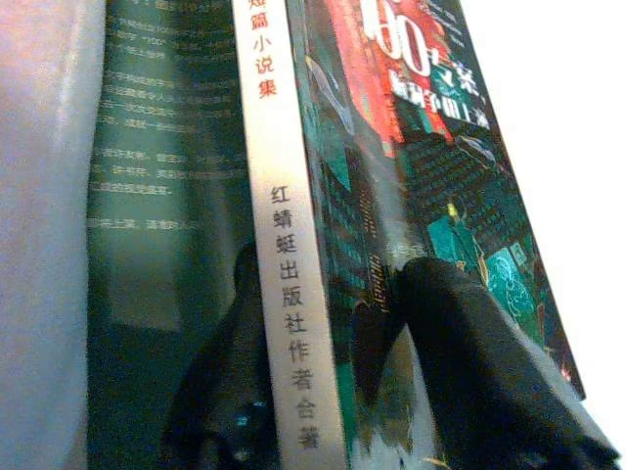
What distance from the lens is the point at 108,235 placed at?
0.338 feet

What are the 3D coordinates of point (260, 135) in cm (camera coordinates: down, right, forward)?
(-1.7, -1.0, 6.8)

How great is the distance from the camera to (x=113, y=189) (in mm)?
107

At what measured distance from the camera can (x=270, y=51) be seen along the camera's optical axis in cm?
6.8

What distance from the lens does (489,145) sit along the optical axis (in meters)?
0.167

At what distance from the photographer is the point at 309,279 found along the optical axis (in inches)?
2.45

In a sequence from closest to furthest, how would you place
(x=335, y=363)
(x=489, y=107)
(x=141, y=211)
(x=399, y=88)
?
(x=335, y=363) < (x=141, y=211) < (x=399, y=88) < (x=489, y=107)

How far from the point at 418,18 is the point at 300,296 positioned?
0.141 metres

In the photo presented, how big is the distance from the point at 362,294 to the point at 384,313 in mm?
11

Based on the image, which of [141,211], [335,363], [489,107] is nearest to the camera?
[335,363]

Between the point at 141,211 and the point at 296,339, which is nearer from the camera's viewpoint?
the point at 296,339

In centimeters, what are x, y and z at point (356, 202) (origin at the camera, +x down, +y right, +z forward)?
(-0.9, 1.0, 10.0)

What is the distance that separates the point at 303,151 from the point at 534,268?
0.134 m

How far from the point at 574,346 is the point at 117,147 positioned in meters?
0.185

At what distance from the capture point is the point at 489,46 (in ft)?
0.627

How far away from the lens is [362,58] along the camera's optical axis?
0.123m

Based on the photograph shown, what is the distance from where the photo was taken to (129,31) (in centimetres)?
12.0

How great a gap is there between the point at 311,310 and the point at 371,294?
0.101ft

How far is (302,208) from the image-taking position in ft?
0.212

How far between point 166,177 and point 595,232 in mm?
191

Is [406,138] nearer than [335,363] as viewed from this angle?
No

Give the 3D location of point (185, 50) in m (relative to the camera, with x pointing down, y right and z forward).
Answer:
(-0.059, -0.042, 0.125)

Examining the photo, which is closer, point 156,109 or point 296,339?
point 296,339
